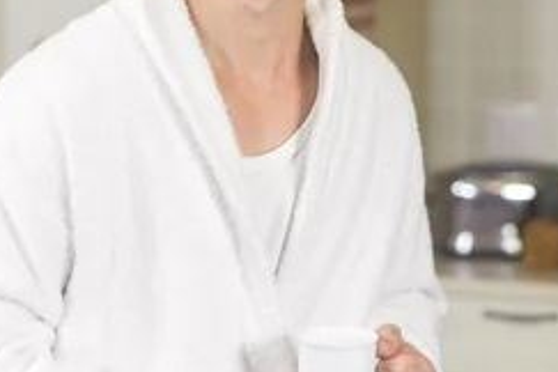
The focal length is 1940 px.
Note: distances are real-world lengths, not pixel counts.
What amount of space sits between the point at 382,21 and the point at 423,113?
408mm

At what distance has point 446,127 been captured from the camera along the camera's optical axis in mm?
5163

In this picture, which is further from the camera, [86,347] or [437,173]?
[437,173]

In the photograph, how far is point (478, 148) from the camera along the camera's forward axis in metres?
5.13

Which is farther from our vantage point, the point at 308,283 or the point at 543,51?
the point at 543,51

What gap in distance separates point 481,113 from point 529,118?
0.43 ft

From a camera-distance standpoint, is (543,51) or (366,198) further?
(543,51)

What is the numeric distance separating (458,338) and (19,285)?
7.96 feet

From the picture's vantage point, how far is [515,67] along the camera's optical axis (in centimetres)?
509

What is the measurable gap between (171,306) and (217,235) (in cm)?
10

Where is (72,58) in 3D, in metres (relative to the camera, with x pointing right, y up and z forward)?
(-0.23, 0.14, 2.22)

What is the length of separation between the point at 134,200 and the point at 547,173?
8.65 feet

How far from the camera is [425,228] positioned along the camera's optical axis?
8.38 ft

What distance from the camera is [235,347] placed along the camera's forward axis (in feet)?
7.29

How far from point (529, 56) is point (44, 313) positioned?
3.09 meters

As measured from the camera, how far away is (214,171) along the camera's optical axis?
223 centimetres

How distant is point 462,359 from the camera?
4433mm

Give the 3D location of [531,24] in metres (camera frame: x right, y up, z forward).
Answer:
(0.66, 0.42, 5.06)

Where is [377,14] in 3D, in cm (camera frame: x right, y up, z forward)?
(24, 42, 481)

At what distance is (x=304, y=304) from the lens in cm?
232

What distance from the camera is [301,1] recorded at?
2.41 m
